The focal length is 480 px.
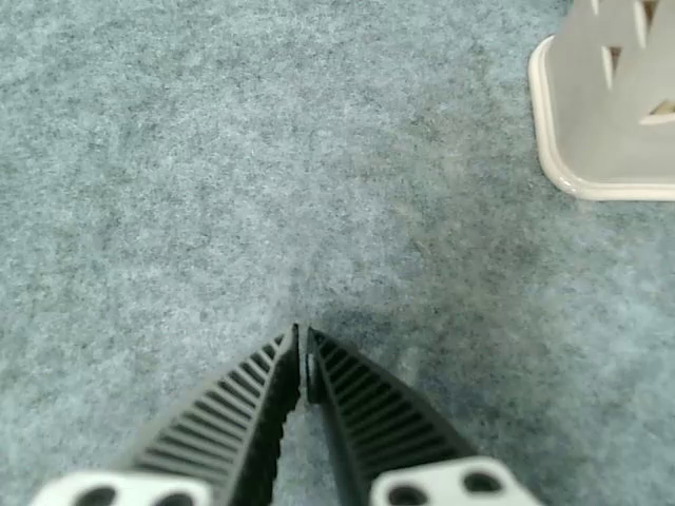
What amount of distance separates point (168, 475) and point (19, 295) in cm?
11.7

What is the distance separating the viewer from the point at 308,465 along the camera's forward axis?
14.6cm

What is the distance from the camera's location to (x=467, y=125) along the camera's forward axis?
0.181 metres

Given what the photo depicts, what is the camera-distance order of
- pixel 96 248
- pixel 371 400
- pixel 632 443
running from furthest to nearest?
pixel 96 248
pixel 632 443
pixel 371 400

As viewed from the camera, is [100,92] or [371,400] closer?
[371,400]

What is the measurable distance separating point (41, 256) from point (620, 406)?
198mm

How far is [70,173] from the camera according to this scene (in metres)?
0.176

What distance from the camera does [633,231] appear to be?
0.550ft

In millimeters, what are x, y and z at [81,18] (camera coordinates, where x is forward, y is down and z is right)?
(198, -98, -106)

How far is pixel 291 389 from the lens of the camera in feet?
0.402

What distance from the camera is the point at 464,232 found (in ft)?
0.550

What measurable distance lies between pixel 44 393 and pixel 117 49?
0.134 meters

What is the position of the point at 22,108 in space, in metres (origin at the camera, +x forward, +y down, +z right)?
(0.185, -0.056, -0.122)

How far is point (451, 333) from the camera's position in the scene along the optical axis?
0.157 m

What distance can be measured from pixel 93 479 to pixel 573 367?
13.9 centimetres

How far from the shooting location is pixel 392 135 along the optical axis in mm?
180

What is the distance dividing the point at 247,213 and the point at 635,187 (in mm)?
139

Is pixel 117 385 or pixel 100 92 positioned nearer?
pixel 117 385

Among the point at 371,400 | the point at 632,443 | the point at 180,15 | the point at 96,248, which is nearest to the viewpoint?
the point at 371,400

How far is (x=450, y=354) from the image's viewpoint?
0.155 metres

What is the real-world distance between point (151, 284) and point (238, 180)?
0.156 feet

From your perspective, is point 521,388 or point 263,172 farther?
point 263,172

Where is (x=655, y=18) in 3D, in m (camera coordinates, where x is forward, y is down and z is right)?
(0.112, -0.055, 0.076)
